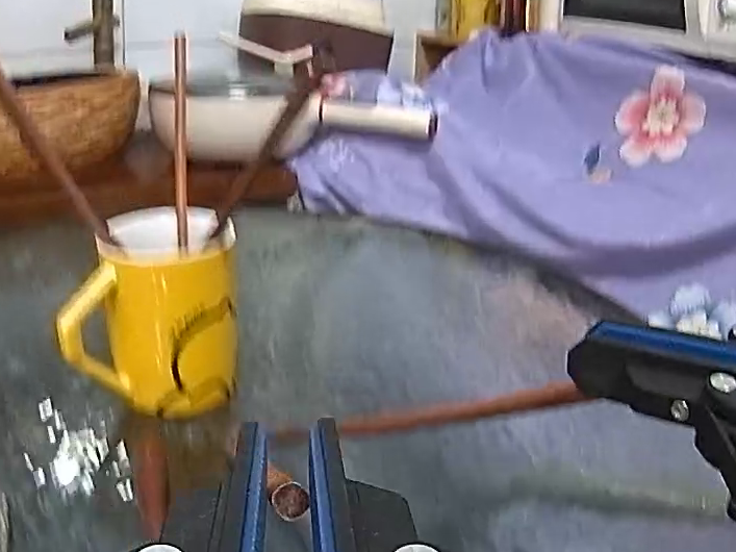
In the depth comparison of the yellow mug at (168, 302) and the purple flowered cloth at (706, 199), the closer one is the yellow mug.
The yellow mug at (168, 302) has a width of 10.5 centimetres.
